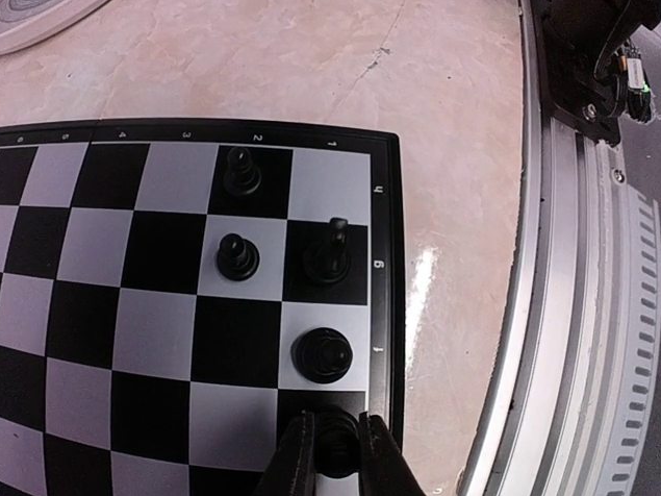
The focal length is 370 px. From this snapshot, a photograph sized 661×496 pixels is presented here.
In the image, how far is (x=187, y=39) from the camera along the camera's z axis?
0.18 metres

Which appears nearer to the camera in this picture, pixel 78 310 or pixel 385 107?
pixel 78 310

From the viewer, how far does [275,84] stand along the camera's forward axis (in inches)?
7.01

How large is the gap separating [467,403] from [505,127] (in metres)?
0.15

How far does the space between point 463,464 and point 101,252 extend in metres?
0.18

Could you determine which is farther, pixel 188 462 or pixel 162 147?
pixel 162 147

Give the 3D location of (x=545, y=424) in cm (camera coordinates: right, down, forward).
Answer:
(10.6, 8.7, 14.5)

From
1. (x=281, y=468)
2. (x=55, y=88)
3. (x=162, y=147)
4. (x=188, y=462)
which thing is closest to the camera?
(x=281, y=468)

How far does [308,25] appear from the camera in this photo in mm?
195

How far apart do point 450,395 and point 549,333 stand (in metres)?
0.06

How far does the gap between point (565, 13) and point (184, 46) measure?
26.9 centimetres

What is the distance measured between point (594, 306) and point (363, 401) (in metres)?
0.14

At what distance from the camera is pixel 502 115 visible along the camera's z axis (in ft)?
0.64

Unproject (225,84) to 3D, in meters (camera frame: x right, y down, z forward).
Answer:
(-0.055, -0.085, 0.175)

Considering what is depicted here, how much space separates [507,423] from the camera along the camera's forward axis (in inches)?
5.67

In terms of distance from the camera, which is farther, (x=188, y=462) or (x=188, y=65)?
(x=188, y=65)

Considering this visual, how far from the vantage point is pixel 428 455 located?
13.7 centimetres

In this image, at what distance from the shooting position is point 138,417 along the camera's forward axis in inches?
4.39

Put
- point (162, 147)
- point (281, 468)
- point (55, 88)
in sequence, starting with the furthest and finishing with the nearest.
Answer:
point (55, 88)
point (162, 147)
point (281, 468)

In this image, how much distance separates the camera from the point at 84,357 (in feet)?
0.38

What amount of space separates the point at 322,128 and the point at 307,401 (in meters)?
0.11

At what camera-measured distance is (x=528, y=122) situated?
197 millimetres

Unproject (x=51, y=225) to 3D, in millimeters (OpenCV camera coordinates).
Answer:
(-120, -10, 126)
